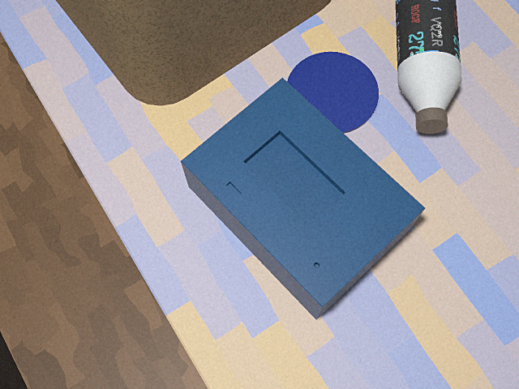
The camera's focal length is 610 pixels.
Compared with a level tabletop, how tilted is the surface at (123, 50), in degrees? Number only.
90
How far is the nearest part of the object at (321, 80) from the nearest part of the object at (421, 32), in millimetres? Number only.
22
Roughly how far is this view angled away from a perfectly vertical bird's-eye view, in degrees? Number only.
21
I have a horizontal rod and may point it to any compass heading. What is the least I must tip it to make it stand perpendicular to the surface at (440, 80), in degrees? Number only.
59
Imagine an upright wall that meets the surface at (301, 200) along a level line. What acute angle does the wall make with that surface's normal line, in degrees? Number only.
0
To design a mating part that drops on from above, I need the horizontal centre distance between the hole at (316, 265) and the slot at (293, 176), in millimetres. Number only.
82
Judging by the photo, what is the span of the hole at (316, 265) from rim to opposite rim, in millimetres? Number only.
5
